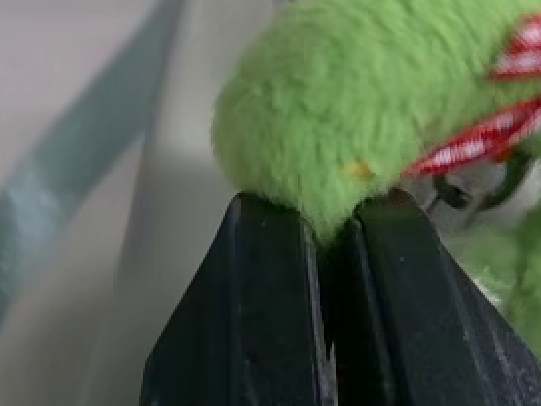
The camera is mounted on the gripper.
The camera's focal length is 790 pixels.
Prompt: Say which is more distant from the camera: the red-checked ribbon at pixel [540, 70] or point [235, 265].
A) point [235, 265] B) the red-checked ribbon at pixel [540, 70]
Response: B

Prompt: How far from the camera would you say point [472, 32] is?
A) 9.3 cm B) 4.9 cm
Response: A

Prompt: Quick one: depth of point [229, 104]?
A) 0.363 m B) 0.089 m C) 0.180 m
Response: B

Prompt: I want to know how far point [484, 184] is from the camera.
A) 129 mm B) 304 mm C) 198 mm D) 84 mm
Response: A

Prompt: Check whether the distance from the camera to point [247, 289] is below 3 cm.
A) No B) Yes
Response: A

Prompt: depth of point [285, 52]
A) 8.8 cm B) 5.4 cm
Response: A

